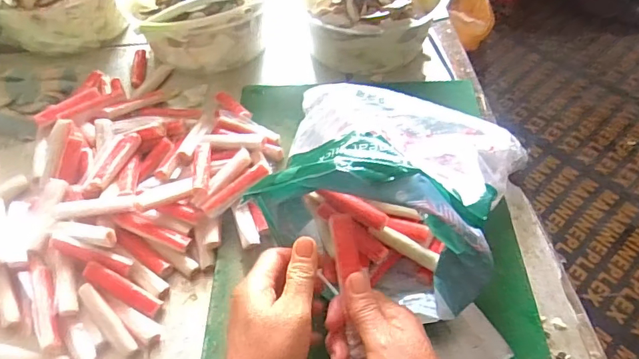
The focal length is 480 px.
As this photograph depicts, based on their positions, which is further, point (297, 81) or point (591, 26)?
point (591, 26)

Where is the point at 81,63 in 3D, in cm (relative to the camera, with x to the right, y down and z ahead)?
(-36.9, -17.9, 73.8)

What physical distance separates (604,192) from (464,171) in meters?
0.775

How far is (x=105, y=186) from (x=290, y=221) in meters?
0.234

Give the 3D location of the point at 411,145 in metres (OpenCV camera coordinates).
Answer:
(0.098, -0.037, 0.509)

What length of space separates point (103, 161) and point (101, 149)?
2.3 centimetres

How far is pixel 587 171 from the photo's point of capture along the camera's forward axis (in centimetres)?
109.1

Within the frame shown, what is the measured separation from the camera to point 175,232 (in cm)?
52.3

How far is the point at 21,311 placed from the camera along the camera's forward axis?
0.483 meters

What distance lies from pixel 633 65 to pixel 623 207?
1.565 feet

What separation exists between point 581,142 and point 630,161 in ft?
0.365

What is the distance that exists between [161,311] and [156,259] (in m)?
0.057

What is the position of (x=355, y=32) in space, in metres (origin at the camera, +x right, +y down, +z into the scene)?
(0.048, -0.196, 0.636)

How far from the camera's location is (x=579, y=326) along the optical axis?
0.470 metres

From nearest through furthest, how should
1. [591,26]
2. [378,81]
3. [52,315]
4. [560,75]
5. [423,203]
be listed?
[423,203] → [52,315] → [378,81] → [560,75] → [591,26]

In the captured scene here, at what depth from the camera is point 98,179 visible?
1.773 feet

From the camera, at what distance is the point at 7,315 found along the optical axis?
48.2 centimetres

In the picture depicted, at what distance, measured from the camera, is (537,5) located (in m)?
1.408

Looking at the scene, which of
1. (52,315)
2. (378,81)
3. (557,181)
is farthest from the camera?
(557,181)

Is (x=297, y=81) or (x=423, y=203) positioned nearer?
(x=423, y=203)

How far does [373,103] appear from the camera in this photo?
560 mm

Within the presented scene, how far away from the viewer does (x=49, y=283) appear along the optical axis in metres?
0.482
